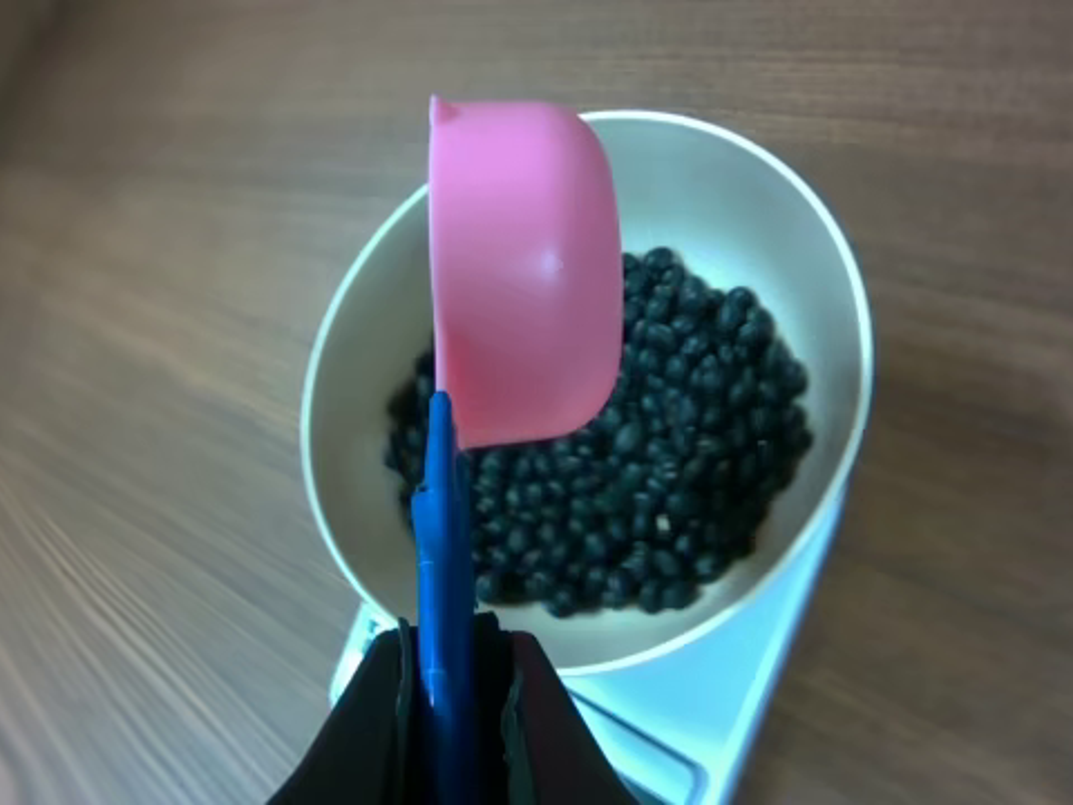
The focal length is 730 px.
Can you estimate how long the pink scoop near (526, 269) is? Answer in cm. 6.1 cm
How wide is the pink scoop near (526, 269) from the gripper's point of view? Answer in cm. 3.3 cm
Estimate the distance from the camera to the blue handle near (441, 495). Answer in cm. 8.9 cm
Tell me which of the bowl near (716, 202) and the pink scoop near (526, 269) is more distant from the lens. the bowl
